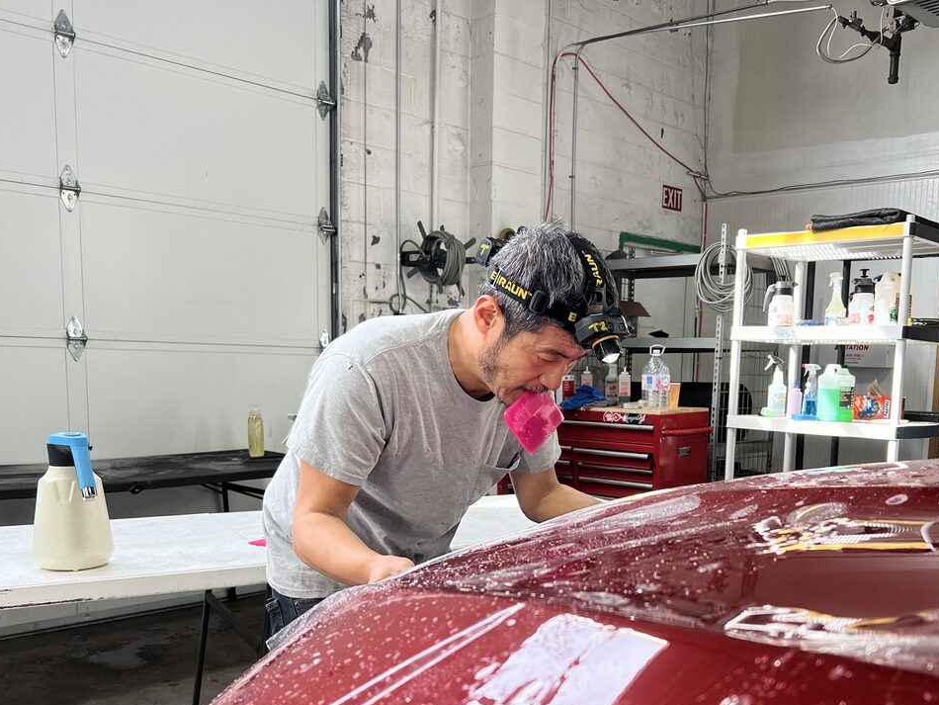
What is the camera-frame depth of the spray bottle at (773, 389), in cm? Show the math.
Opposite edges: (777, 357), (770, 417)
True span parallel to the image plane ≈ 30.3 cm
Span in the image = √((777 - 770)² + (417 - 357)²) = 60 px
Focal length ≈ 870 px
Distance from the camera = focal length · true span / span in the image = 870 · 30.3 / 60 = 439.4 cm
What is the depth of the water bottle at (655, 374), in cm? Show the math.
Opposite edges: (658, 344), (654, 410)
True span parallel to the image plane ≈ 40.3 cm
Span in the image = √((658 - 654)² + (410 - 344)²) = 66 px
Distance from the camera = focal length · true span / span in the image = 870 · 40.3 / 66 = 531.2 cm
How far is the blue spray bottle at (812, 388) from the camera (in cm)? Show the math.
Opposite edges: (813, 363), (808, 419)
True span parallel to the image plane ≈ 27.1 cm
Span in the image = √((813 - 808)² + (419 - 363)²) = 56 px
Distance from the camera = focal length · true span / span in the image = 870 · 27.1 / 56 = 421.0 cm
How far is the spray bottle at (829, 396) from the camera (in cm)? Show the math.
Opposite edges: (830, 364), (826, 421)
True span parallel to the image plane ≈ 26.8 cm
Span in the image = √((830 - 826)² + (421 - 364)²) = 57 px
Distance from the camera = focal length · true span / span in the image = 870 · 26.8 / 57 = 409.1 cm
